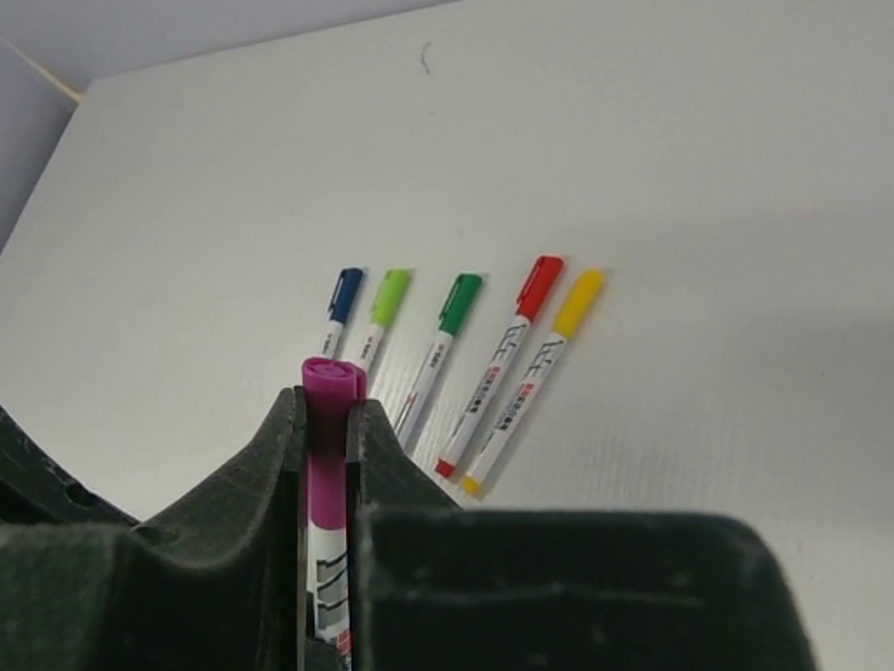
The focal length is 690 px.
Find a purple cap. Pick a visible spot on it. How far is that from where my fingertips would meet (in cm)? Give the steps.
Where the fingertips would meet: at (351, 404), depth ~ 14.9 cm
Purple cap: at (331, 383), depth ~ 14.2 cm
Ahead = object depth - fingertip depth = 14.2 - 14.9 = -0.7 cm
Right of the fingertips ~ -0.4 cm
Down from the fingertips ~ -0.5 cm
Distance = sqrt(ahead**2 + right**2 + down**2) = sqrt((-0.7)**2 + (-0.4)**2 + (-0.5)**2) = 0.9 cm
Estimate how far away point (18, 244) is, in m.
0.737
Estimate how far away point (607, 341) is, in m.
0.367
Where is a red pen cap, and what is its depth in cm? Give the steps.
Pixel: (536, 289)
Opposite edges: (524, 315), (553, 256)
Apparent size = sqrt((553 - 524)**2 + (315 - 256)**2) = 66 px
Real size ~ 3.9 cm
Depth = focal length * real size / apparent size = 690 * 3.9 / 66 = 40.8 cm
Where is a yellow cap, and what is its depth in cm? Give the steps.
Pixel: (590, 280)
Opposite edges: (560, 334), (597, 270)
Apparent size = sqrt((597 - 560)**2 + (334 - 270)**2) = 74 px
Real size ~ 4.2 cm
Depth = focal length * real size / apparent size = 690 * 4.2 / 74 = 39.2 cm
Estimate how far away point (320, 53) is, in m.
0.606
